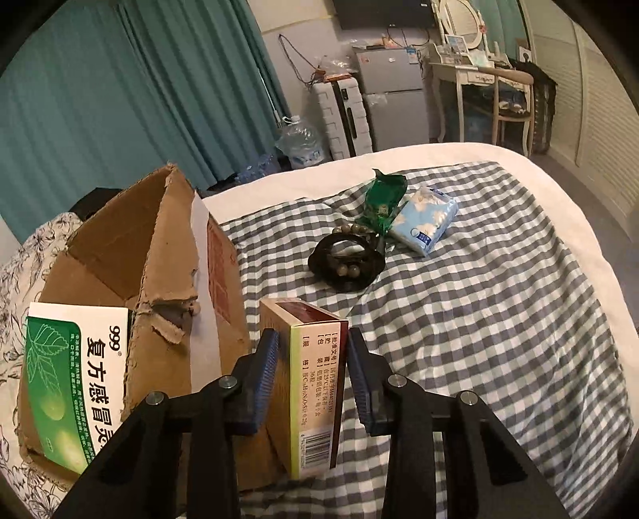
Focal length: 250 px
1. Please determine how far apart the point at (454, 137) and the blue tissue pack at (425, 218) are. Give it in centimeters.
approx. 180.2 cm
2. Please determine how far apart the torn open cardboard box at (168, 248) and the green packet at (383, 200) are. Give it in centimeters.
approx. 21.1 cm
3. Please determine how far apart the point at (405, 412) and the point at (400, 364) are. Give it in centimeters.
approx. 12.6 cm
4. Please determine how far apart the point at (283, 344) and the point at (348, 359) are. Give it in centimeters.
approx. 3.1 cm
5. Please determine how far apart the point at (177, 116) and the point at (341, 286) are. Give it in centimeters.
approx. 210.4 cm
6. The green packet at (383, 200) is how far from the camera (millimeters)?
approx. 245 mm
